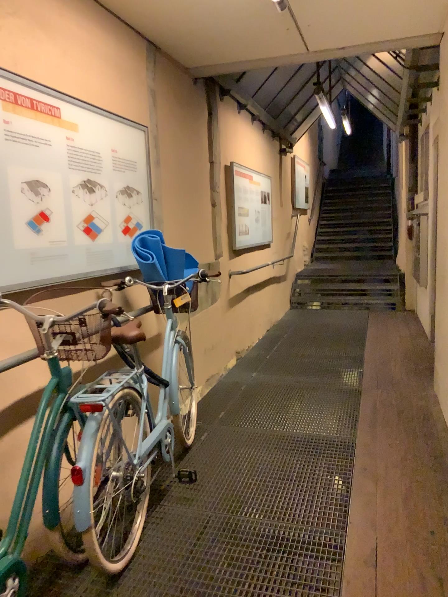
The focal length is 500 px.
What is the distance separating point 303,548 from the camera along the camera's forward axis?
6.72 ft

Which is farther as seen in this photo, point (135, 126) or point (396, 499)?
point (135, 126)

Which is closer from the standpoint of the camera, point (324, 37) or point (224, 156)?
point (324, 37)

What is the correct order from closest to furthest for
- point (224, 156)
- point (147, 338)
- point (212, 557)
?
point (212, 557), point (147, 338), point (224, 156)

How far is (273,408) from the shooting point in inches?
141

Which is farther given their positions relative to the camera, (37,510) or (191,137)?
(191,137)

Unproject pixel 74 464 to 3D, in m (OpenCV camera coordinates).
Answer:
(-0.50, 0.58, 1.68)

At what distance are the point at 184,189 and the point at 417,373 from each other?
8.13 ft

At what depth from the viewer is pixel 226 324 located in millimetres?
4777

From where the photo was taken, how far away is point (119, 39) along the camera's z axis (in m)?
2.96

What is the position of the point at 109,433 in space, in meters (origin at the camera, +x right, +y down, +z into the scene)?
(-0.47, 0.59, 2.05)

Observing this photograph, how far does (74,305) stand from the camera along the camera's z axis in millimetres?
2213

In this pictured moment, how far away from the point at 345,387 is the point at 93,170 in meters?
2.53

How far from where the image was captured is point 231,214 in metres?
4.94

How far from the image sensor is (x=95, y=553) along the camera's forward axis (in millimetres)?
1836

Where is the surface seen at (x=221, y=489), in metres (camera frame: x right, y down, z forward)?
(-0.01, 1.02, 2.55)

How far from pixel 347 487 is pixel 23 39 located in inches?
102

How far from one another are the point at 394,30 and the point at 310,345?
282 cm

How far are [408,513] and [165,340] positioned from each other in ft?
4.71

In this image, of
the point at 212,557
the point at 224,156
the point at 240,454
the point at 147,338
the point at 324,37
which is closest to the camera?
the point at 212,557

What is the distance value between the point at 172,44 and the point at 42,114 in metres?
1.51

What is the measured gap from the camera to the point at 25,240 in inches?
83.0

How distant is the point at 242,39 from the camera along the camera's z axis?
327 cm
